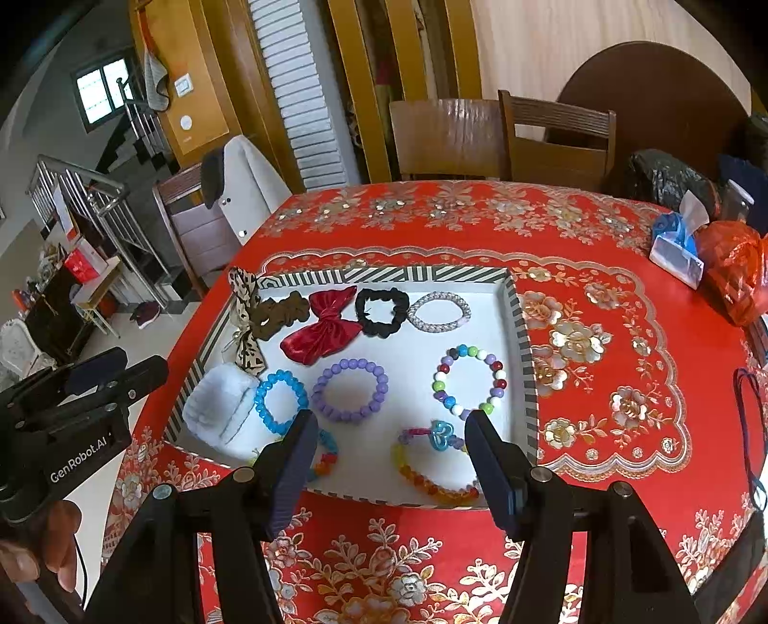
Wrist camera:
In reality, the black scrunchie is 5 cm wide.
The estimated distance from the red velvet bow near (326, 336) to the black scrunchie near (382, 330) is 6 cm.
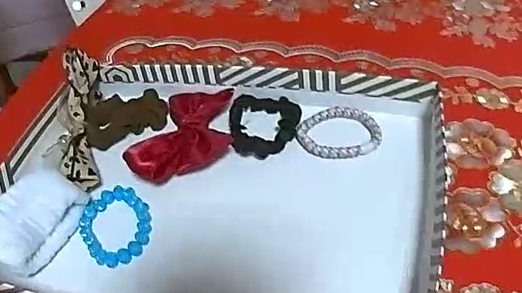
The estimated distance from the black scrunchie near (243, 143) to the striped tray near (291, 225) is 8 cm.
